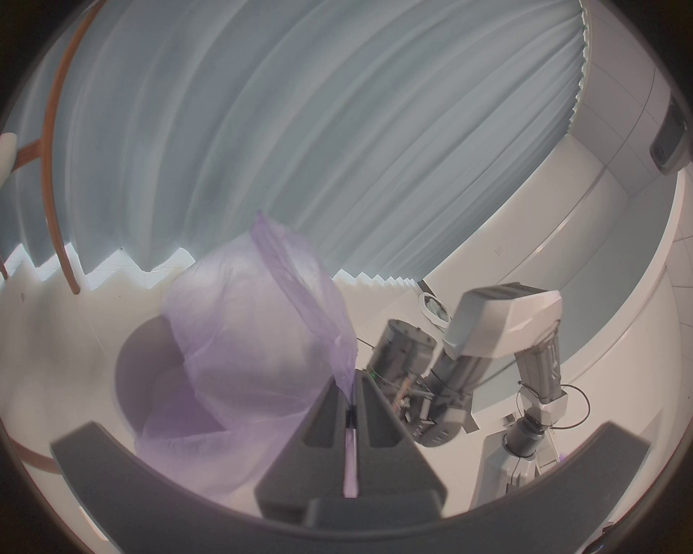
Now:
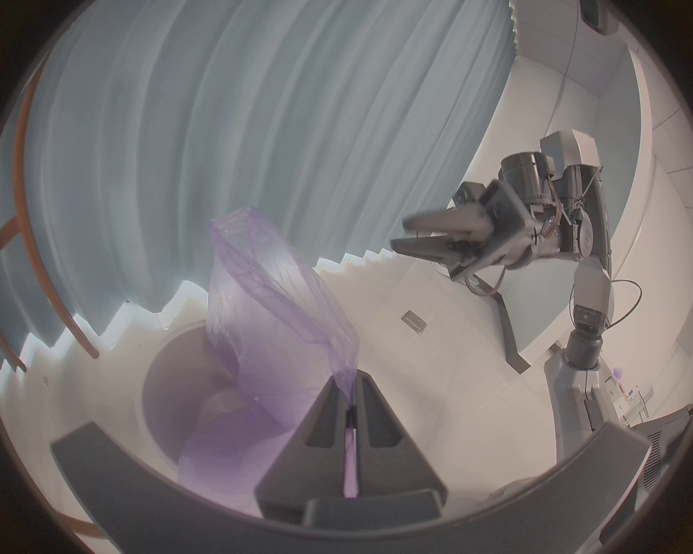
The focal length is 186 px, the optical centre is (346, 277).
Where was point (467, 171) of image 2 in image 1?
[482, 226]
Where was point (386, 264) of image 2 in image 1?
[375, 290]
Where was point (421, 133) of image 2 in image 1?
[449, 182]
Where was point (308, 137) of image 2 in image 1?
[342, 155]
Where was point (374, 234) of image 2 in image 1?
[373, 259]
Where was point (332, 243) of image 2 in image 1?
[332, 256]
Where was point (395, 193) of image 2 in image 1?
[406, 229]
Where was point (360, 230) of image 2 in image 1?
[362, 252]
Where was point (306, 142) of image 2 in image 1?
[339, 160]
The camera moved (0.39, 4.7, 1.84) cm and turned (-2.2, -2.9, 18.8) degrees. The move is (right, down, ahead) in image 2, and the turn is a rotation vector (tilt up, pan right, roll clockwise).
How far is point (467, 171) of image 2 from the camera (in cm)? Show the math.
In image 1: (482, 226)
Lens distortion: too large to triangulate
Depth ≈ 147.7 cm
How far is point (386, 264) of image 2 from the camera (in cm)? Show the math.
In image 1: (375, 290)
Lens distortion: small
Corrected for the turn = (375, 290) rotated by (2.2, 2.9, -18.8) degrees = (386, 271)
Shift in y = 271 - 264 = 7 px, too small to triangulate
Depth ≈ 123.6 cm
